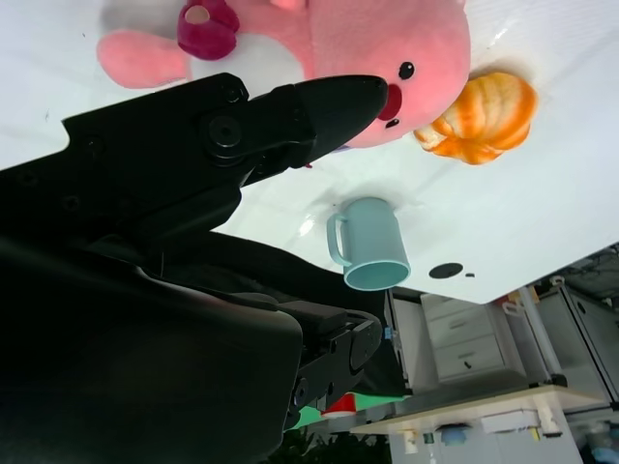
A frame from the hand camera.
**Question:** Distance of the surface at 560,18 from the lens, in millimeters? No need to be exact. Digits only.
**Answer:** 299

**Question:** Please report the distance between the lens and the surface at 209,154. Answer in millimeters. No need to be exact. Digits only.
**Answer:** 79

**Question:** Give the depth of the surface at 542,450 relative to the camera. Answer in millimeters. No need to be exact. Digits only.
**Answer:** 1805

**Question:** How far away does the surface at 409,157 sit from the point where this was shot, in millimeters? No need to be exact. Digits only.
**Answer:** 419

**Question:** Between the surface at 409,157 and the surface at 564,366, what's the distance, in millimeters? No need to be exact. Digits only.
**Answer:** 2069

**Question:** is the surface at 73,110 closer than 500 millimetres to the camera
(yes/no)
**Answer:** yes

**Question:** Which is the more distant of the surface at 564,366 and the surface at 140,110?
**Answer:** surface at 564,366

